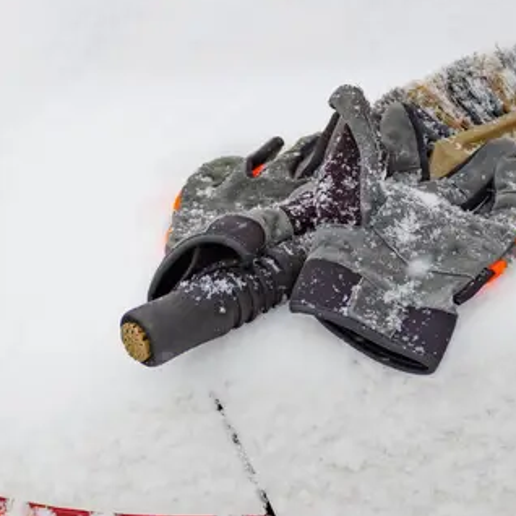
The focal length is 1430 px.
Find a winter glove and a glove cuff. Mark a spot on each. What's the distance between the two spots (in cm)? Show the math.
Winter glove: pixel (411, 239), depth ≈ 98.7 cm
Glove cuff: pixel (367, 335), depth ≈ 89.9 cm
Offset across the image ≈ 7.4 cm
Depth offset = 98.7 − 89.9 = 8.8 cm
Total distance = √(offset across the image² + depth offset²) = √(7.4² + 8.8²) = 11.5 cm
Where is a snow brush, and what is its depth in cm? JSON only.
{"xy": [448, 141], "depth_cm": 119.6}
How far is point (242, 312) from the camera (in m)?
0.913
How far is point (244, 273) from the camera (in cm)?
93.3
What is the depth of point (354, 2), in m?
1.287
